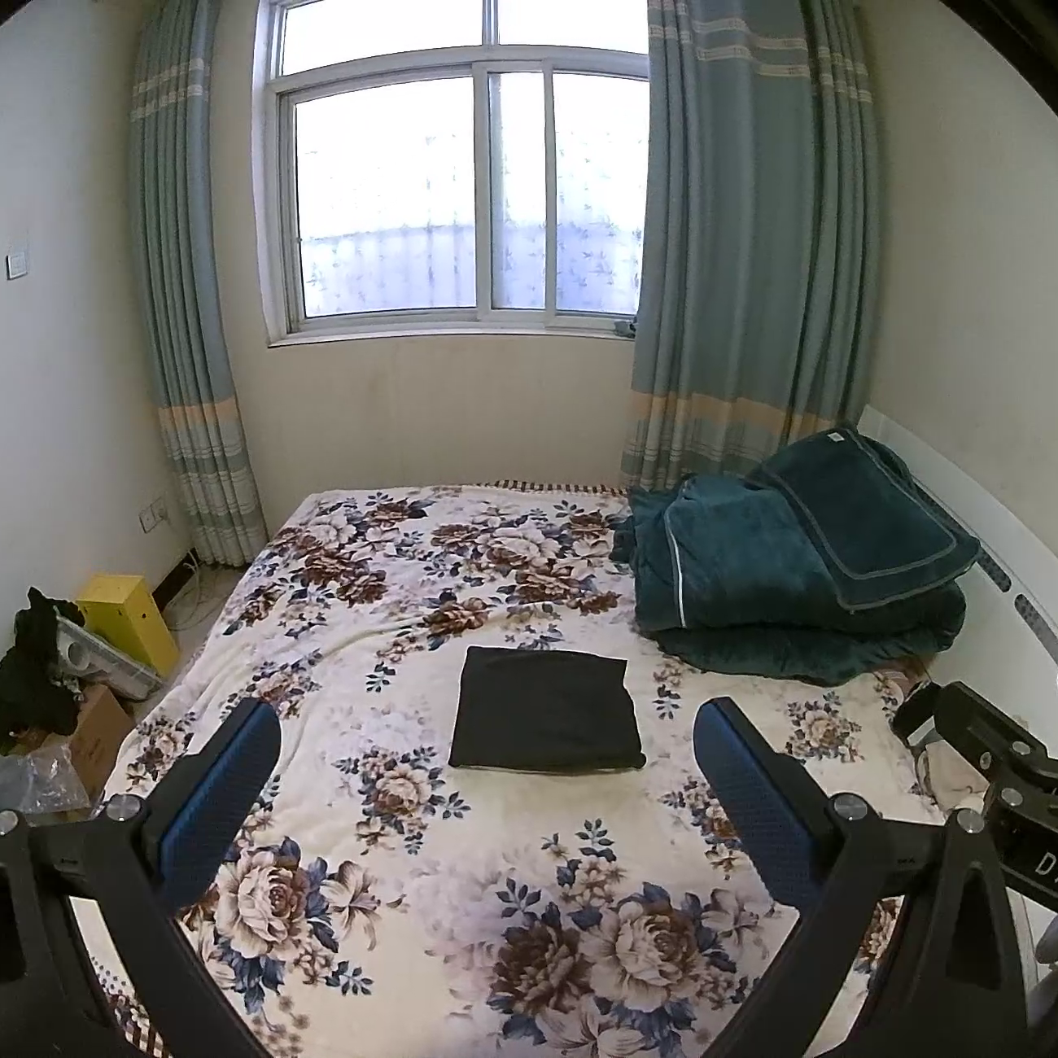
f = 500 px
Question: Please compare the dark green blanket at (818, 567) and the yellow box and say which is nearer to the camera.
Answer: the dark green blanket

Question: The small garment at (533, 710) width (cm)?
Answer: approx. 31.8 centimeters

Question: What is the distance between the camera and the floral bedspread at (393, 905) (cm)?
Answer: approx. 58.7 centimeters

